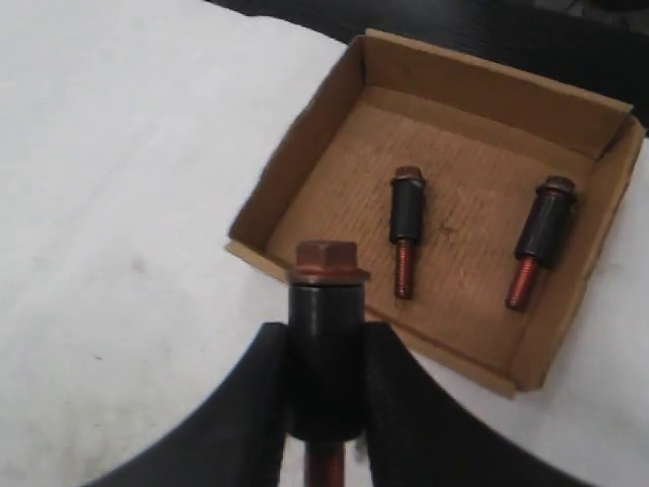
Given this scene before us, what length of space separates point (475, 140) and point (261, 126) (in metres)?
0.136

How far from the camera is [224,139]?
328 millimetres

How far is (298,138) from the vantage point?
0.937ft

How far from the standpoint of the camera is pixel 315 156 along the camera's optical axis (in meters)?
0.305

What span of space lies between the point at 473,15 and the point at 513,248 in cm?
17.3

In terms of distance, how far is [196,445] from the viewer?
0.069m

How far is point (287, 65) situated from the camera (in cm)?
34.6

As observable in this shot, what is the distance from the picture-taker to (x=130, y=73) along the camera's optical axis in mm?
367

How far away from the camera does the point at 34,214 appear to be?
326 mm

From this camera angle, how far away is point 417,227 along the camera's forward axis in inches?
10.47

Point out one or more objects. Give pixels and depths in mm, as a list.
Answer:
- cardboard box (477, 96): 289 mm

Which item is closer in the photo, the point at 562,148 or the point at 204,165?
the point at 562,148

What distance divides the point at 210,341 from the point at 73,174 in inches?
6.16

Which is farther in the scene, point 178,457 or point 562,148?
point 562,148

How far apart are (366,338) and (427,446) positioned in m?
0.039

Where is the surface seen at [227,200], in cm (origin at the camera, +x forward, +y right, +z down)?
(30.8, -6.0, -1.2)

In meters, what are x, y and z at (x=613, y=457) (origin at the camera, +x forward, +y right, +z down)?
(0.222, 0.128, 0.105)

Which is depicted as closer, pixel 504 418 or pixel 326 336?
pixel 326 336
